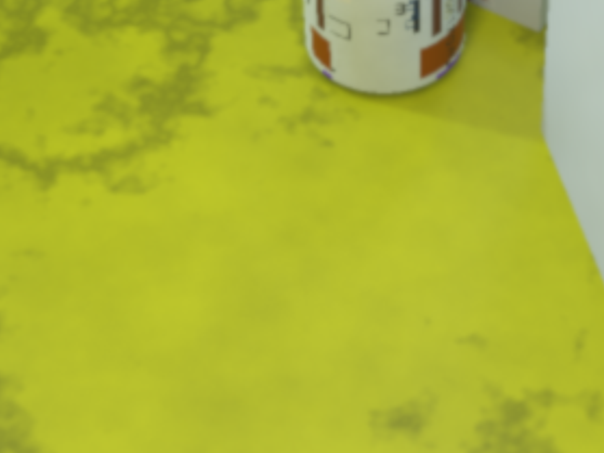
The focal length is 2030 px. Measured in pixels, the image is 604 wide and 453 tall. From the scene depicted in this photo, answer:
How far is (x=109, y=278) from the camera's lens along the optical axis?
2.870ft

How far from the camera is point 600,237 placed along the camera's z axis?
0.851 meters

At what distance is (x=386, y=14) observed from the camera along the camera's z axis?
2.924ft

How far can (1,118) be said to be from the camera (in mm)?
938
